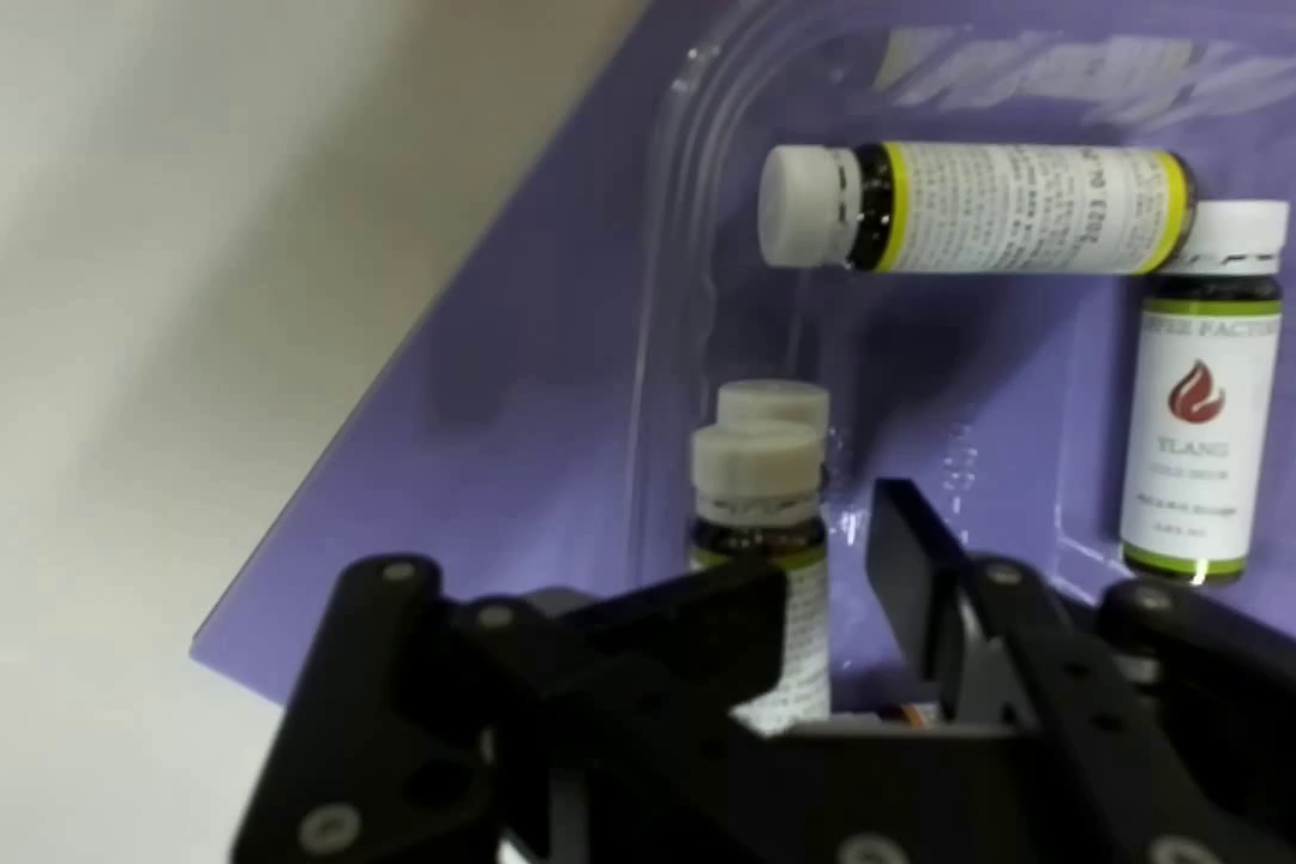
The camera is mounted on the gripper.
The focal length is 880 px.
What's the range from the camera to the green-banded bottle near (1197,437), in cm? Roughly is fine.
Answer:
18 cm.
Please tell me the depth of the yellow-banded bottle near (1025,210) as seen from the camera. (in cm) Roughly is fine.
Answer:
The yellow-banded bottle near (1025,210) sits about 16 cm away.
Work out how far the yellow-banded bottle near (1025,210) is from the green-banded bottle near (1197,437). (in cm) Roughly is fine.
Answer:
Estimated: 6 cm.
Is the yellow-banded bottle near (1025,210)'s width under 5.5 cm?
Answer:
yep
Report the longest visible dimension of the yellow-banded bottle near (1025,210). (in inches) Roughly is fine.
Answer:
My estimate is 3 in.
